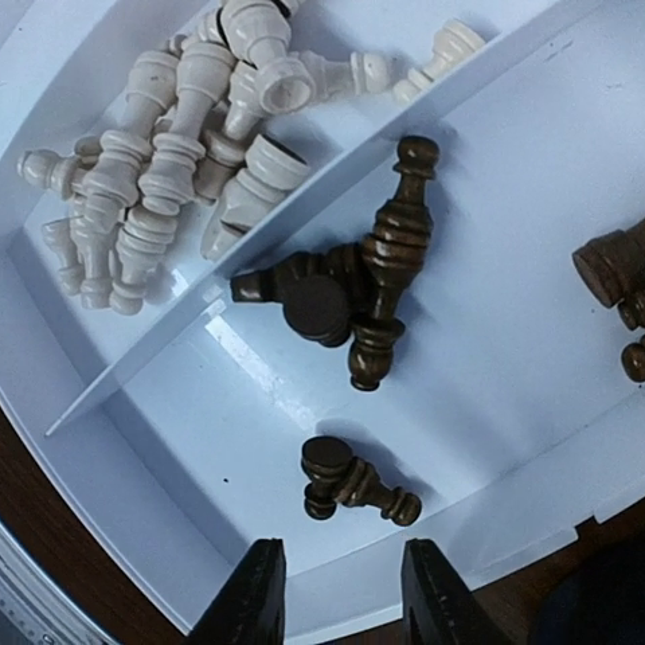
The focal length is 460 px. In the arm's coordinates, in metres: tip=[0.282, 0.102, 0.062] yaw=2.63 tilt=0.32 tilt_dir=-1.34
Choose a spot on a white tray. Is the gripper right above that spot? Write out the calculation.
White tray: at (184, 406)
Going straight down, the gripper lands at: (371, 478)
Offset right in the image ~ -0.067 m
Offset up in the image ~ 0.014 m
Image right, in the arm's axes = (cos(yaw), sin(yaw)) = (cos(2.63), sin(2.63)) = (-0.872, 0.490)
Image up, in the arm's axes = (-sin(yaw), cos(yaw)) = (-0.490, -0.872)
Move = offset right * image right + offset up * image up = -0.067 * (-0.872, 0.490) + 0.014 * (-0.490, -0.872) = (0.052, -0.045) m
Target = tip + move = (0.282, 0.102) + (0.052, -0.045) = (0.334, 0.057) m
Length of the move = sqrt(0.052**2 + (-0.045)**2) = 0.069 m
Lined up (within 0.02 m)? 0.069 >= 0.02, so no
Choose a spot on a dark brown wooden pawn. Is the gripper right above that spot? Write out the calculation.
Dark brown wooden pawn: at (612, 261)
Going straight down, the gripper lands at: (371, 478)
Offset right in the image ~ 0.062 m
Offset up in the image ~ 0.066 m
Image right, in the arm's axes = (cos(yaw), sin(yaw)) = (cos(2.63), sin(2.63)) = (-0.872, 0.490)
Image up, in the arm's axes = (-sin(yaw), cos(yaw)) = (-0.490, -0.872)
Move = offset right * image right + offset up * image up = 0.062 * (-0.872, 0.490) + 0.066 * (-0.490, -0.872) = (-0.086, -0.027) m
Target = tip + move = (0.282, 0.102) + (-0.086, -0.027) = (0.196, 0.075) m
Length of the move = sqrt((-0.086)**2 + (-0.027)**2) = 0.090 m
Lined up (within 0.02 m)? 0.090 >= 0.02, so no
